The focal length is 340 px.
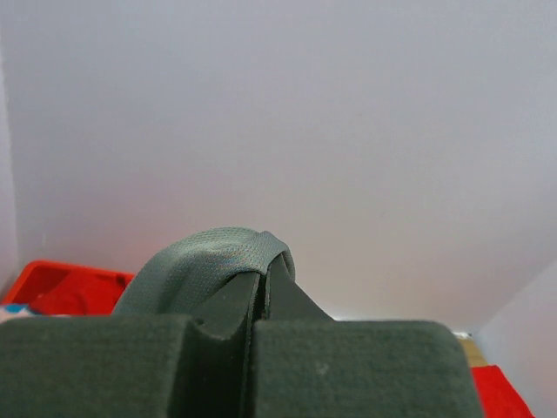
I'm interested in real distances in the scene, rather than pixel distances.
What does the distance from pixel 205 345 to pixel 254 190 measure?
0.57 meters

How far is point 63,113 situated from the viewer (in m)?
0.48

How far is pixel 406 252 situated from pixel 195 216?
48.0 centimetres

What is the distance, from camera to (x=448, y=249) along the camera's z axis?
80.3 centimetres

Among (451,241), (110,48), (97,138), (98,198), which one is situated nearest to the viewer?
(110,48)

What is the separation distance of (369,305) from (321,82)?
0.59 m

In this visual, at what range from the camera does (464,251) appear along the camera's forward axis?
0.81 metres

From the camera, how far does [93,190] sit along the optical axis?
1.834ft

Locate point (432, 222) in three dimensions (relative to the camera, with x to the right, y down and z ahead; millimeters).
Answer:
(331, 20, 739)

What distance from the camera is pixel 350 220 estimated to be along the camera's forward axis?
69.3 centimetres

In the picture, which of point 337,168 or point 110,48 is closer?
point 110,48

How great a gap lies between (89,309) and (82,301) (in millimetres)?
18

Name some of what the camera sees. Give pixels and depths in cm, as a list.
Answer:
- pale wall (348, 131): 57.0 cm
- grey cloth (204, 266): 12.0 cm

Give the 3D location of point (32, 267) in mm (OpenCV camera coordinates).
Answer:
(-443, 98, 602)

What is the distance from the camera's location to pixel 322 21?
0.46m

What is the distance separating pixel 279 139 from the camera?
1.834ft

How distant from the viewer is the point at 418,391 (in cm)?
2.9

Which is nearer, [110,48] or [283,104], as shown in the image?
[110,48]
